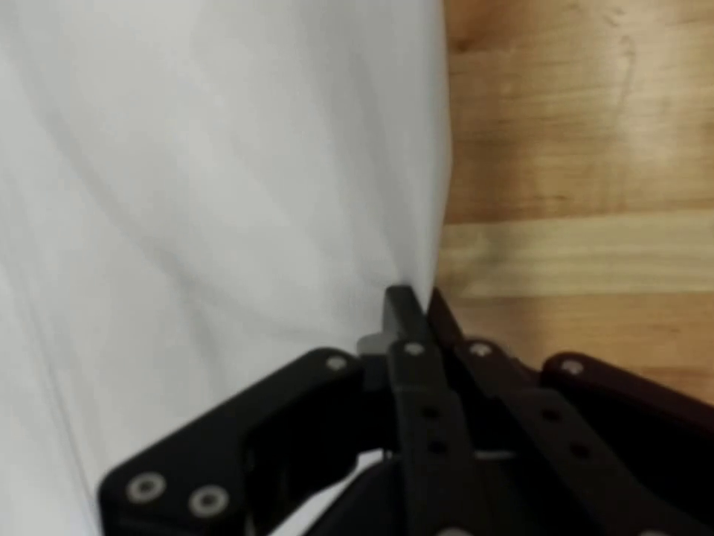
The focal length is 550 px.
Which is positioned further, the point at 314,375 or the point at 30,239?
the point at 30,239

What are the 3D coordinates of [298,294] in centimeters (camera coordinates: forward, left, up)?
(18.6, 2.0, -0.9)

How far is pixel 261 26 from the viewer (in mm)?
159

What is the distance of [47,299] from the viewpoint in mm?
201

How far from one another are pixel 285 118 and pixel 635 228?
11.1 centimetres

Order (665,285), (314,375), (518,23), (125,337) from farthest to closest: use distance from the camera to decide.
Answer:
(125,337)
(665,285)
(518,23)
(314,375)

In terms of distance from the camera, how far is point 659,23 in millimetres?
151

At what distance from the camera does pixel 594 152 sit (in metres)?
0.164

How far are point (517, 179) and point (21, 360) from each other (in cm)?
20.0

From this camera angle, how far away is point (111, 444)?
0.728ft

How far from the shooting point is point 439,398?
101 millimetres

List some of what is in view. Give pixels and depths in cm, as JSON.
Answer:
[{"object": "cloth", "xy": [156, 171], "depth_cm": 17.8}]

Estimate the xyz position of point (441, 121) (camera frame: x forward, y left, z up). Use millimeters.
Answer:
(161, -24, 43)

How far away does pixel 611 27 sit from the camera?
6.00 inches

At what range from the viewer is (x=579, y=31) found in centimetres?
15.4

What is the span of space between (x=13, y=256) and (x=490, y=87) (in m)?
0.178

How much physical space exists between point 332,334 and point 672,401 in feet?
0.345

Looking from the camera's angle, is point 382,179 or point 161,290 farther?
point 161,290
